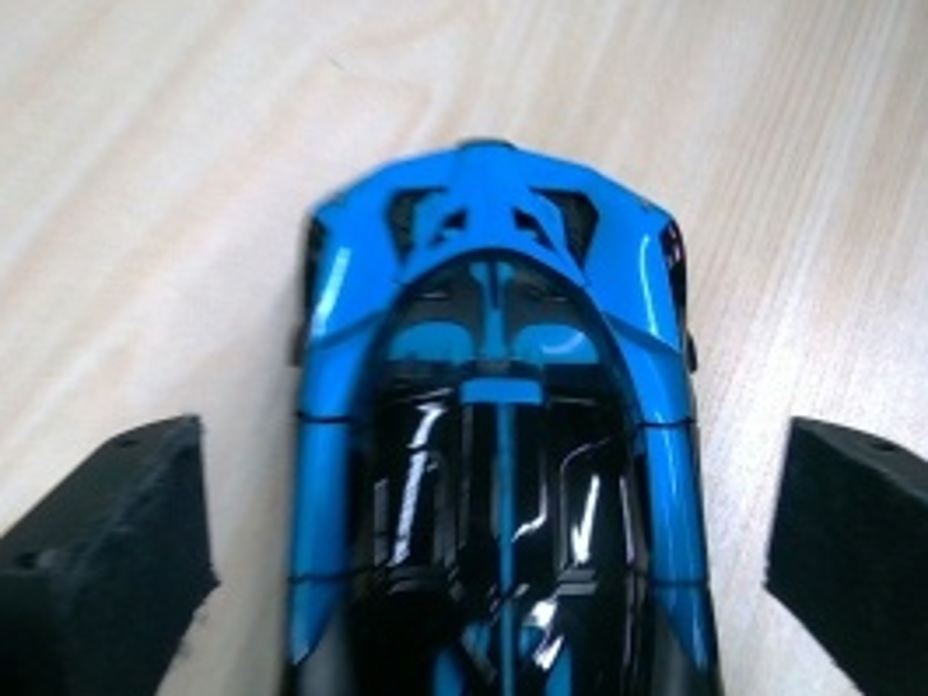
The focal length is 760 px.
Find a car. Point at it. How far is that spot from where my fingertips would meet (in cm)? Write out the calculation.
Where the fingertips would meet: pixel (488, 460), depth ≈ 11.4 cm
Car: pixel (502, 690), depth ≈ 8.8 cm
Forward = object depth - fingertip depth = 8.8 - 11.4 = -2.6 cm
Right of the fingertips ≈ 0.0 cm
Down from the fingertips ≈ 2.5 cm
Total distance = √(forward² + right² + down²) = √((-2.6)² + 0.0² + 2.5²) = 3.6 cm
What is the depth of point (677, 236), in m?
0.125
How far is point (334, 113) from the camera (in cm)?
17.3
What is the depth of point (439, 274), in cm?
11.8
